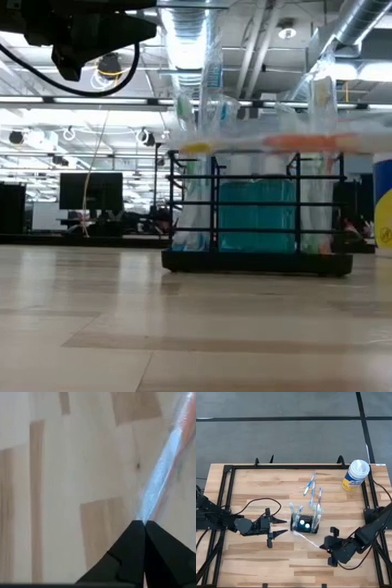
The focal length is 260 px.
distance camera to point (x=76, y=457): 0.245 m
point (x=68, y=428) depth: 0.261 m
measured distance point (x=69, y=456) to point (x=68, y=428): 0.033 m
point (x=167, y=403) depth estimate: 0.250 m
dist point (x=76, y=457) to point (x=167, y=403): 0.105 m
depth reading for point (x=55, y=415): 0.270 m
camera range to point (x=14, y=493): 0.242 m
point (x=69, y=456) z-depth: 0.247 m
